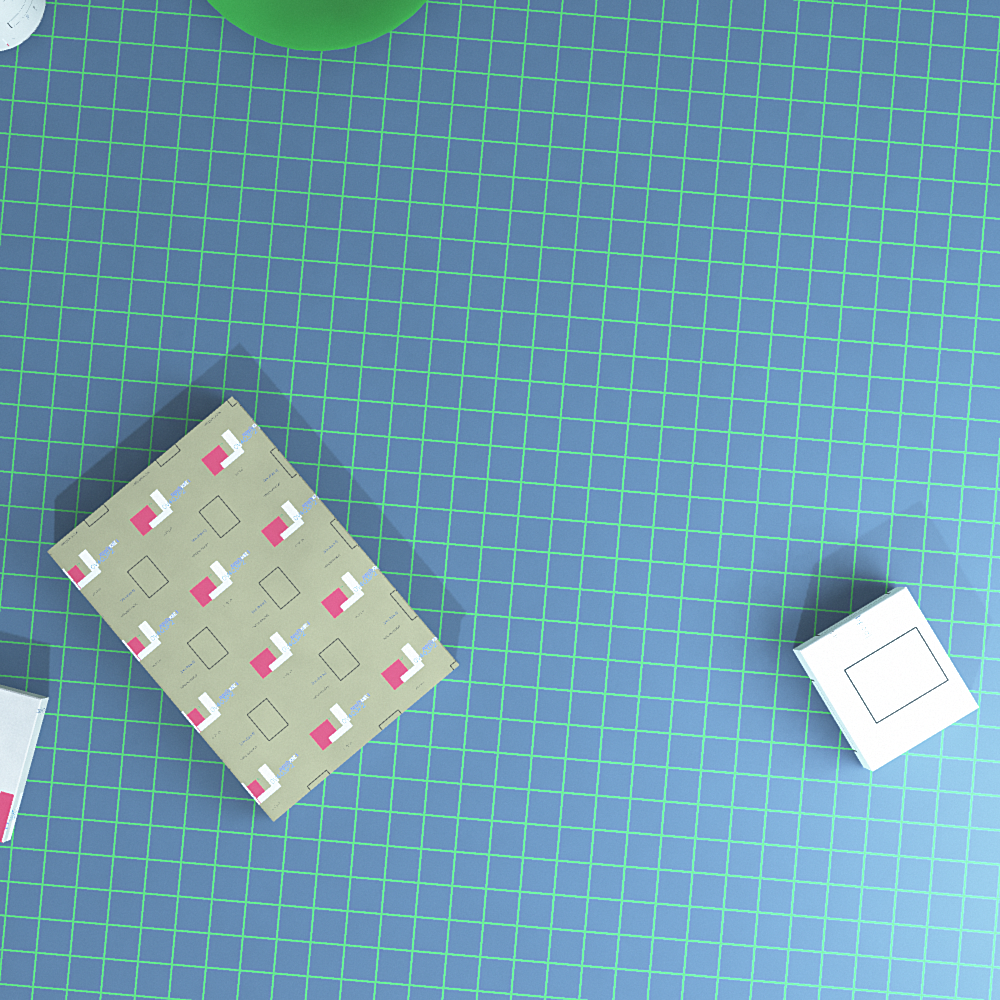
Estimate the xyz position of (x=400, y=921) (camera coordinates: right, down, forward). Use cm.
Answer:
(-5.8, 24.7, 171.2)

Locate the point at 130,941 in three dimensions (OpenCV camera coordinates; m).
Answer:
(-0.216, 0.259, 1.711)

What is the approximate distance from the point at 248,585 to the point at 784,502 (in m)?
0.318

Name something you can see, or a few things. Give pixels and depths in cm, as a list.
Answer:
- box [885,678]: 167.5 cm

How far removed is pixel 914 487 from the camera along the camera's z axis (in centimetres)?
172.1

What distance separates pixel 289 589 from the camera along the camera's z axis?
169.3cm

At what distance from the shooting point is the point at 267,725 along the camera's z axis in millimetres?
1690

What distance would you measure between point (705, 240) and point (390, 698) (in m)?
0.328

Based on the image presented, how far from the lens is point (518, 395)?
5.653ft

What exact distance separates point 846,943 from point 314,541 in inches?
15.36

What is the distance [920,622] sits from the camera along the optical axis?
5.499 ft

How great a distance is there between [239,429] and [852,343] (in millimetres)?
364

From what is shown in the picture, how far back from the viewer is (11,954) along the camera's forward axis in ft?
5.613

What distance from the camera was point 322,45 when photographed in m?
1.712

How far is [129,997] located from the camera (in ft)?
5.610
